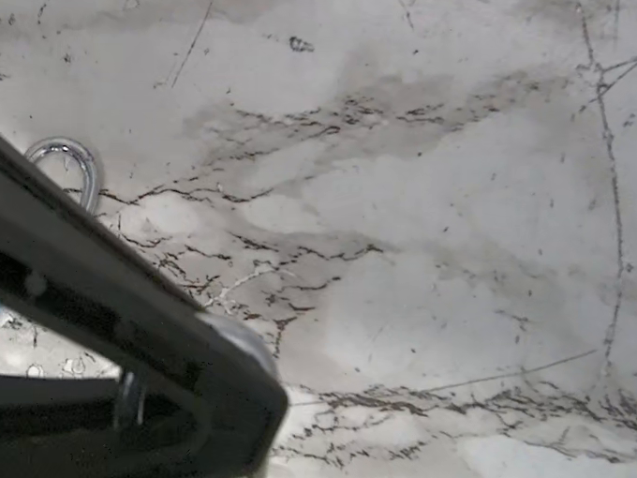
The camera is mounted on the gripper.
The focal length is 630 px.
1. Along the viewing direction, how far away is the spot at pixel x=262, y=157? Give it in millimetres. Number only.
238
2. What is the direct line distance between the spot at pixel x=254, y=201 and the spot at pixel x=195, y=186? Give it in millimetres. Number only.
22
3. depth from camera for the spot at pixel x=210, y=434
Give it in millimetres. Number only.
93
